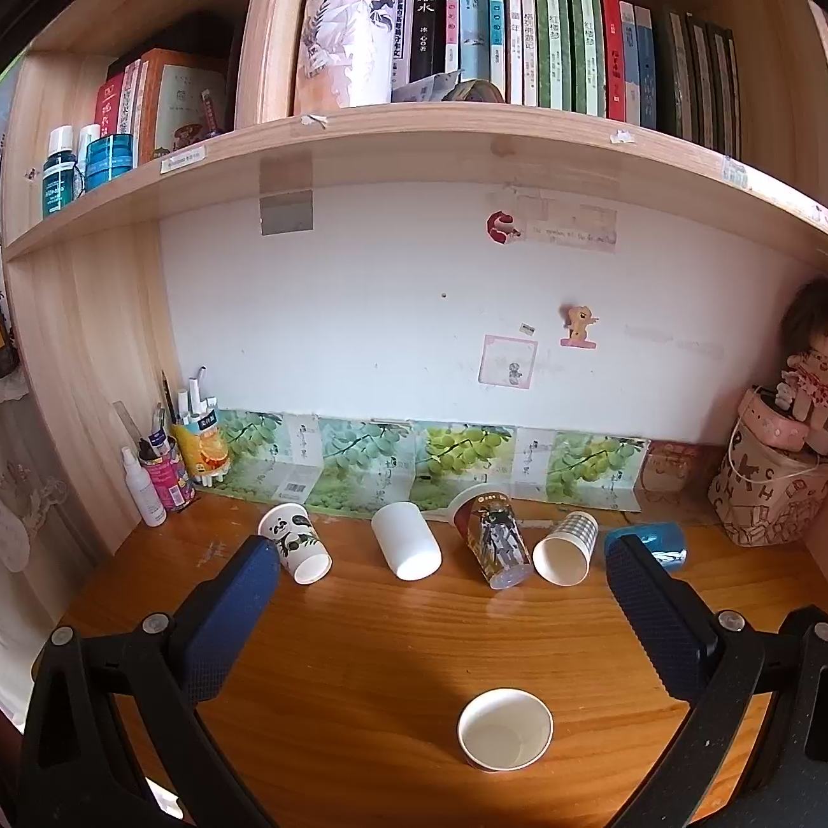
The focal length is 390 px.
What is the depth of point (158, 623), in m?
0.062
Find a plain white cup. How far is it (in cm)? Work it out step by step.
Pixel: (406, 540)
Opposite edges: (382, 553), (430, 529)
Size in the image = sqrt((430 - 382)^2 + (553 - 529)^2) = 54 px
Real size ≈ 6.5 cm
Depth = focal length * real size / size in the image = 390 * 6.5 / 54 = 46.9 cm
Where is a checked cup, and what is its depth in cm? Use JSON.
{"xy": [567, 548], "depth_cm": 44.0}
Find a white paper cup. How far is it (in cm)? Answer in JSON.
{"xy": [505, 728], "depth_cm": 28.2}
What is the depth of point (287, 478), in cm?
61.5
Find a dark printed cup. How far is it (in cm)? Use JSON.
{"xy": [495, 542], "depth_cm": 43.2}
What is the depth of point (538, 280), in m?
0.466
